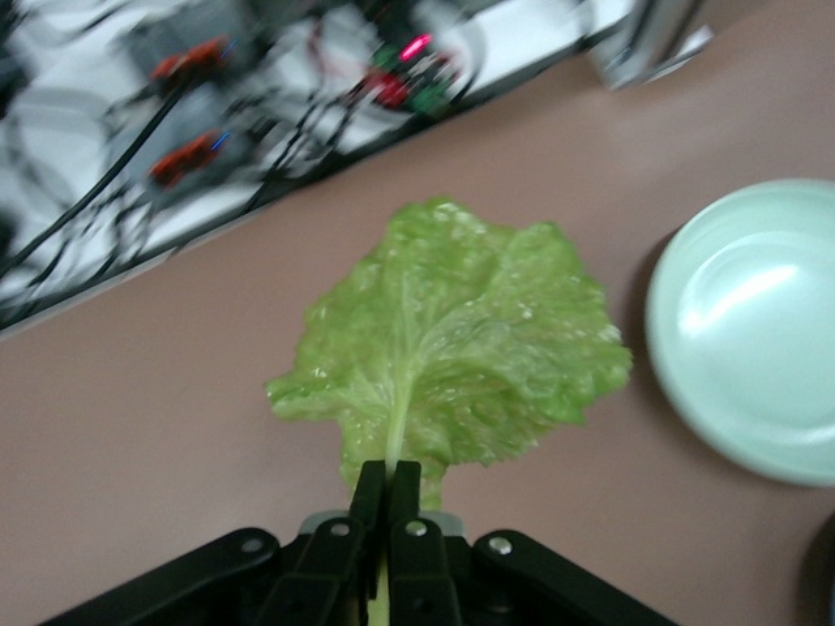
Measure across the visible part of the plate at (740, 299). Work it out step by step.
Actual span ≈ 18.5 cm
Edge pixels: (740, 191), (740, 463)
Apparent span = 463 - 191 = 272 px
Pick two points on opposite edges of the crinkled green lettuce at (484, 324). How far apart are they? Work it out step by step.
Actual span ≈ 11.5 cm
Edge pixels: (342, 473), (566, 240)
Apparent span = sqrt((566 - 342)^2 + (473 - 240)^2) = 323 px
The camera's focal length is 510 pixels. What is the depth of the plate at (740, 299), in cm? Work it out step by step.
Depth = focal length * actual span / apparent span = 510 * 18.5 / 272 = 34.7 cm
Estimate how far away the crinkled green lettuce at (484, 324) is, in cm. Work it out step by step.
Depth = focal length * actual span / apparent span = 510 * 11.5 / 323 = 18.2 cm
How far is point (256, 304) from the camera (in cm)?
39.4
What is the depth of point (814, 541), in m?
0.328
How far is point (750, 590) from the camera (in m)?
0.326
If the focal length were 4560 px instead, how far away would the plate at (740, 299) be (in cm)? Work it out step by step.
Depth = focal length * actual span / apparent span = 4560 * 18.5 / 272 = 310.1 cm
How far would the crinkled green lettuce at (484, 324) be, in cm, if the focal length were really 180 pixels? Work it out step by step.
Depth = focal length * actual span / apparent span = 180 * 11.5 / 323 = 6.4 cm
